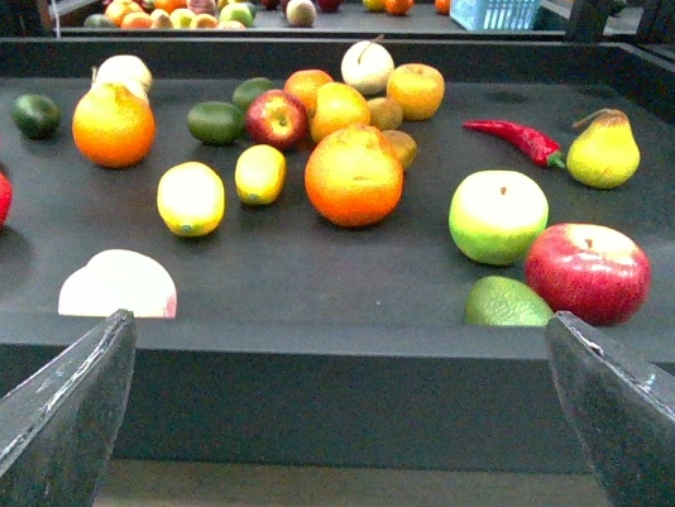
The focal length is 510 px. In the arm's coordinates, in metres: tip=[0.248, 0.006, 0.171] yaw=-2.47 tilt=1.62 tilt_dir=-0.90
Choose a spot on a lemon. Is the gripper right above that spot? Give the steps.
Lemon: pixel (191, 196)
Where the gripper would land: below the picture
Error right in the picture ~ -0.109 m
Error up in the picture ~ 0.353 m
Picture right, in the arm's axes = (cos(yaw), sin(yaw)) = (cos(-2.47), sin(-2.47)) = (-0.783, -0.622)
Picture up, in the arm's axes = (-sin(yaw), cos(yaw)) = (0.622, -0.783)
Move = error right * picture right + error up * picture up = -0.109 * (-0.783, -0.622) + 0.353 * (0.622, -0.783) = (0.305, -0.209) m
Goal = tip + move = (0.248, 0.006) + (0.305, -0.209) = (0.553, -0.203) m
Length of the move = sqrt(0.305**2 + (-0.209)**2) = 0.370 m
Lined up (within 0.02 m)? 0.370 >= 0.02, so no
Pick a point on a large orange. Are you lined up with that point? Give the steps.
Large orange: pixel (355, 173)
Where the gripper would land: below the picture
Error right in the picture ~ 0.046 m
Error up in the picture ~ 0.365 m
Picture right, in the arm's axes = (cos(yaw), sin(yaw)) = (cos(-2.47), sin(-2.47)) = (-0.783, -0.622)
Picture up, in the arm's axes = (-sin(yaw), cos(yaw)) = (0.622, -0.783)
Move = error right * picture right + error up * picture up = 0.046 * (-0.783, -0.622) + 0.365 * (0.622, -0.783) = (0.191, -0.314) m
Goal = tip + move = (0.248, 0.006) + (0.191, -0.314) = (0.439, -0.308) m
Length of the move = sqrt(0.191**2 + (-0.314)**2) = 0.368 m
Lined up (within 0.02 m)? 0.368 >= 0.02, so no
